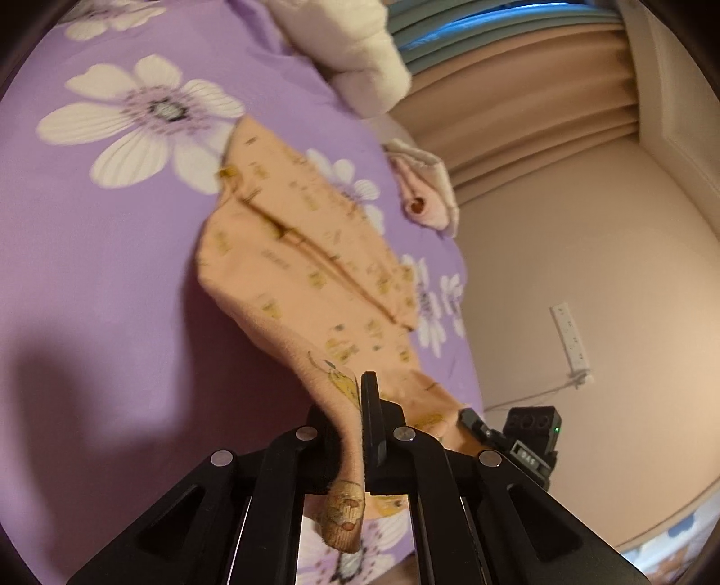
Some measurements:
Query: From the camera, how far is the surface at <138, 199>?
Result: 13.8cm.
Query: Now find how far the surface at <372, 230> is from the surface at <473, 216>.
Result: 131.3cm.
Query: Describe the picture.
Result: A black gripper holds part of a peach printed garment over a bed with a purple floral cover, with curtains and a wall behind.
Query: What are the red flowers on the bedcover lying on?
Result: The flowers on the bedcover are white, not red, and they are on a purple background.
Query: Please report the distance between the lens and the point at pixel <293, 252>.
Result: 27.2cm.
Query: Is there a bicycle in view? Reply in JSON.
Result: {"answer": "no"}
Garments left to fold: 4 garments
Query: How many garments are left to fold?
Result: There are 4 garments left to fold.
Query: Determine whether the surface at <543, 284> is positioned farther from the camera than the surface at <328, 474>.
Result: Yes.
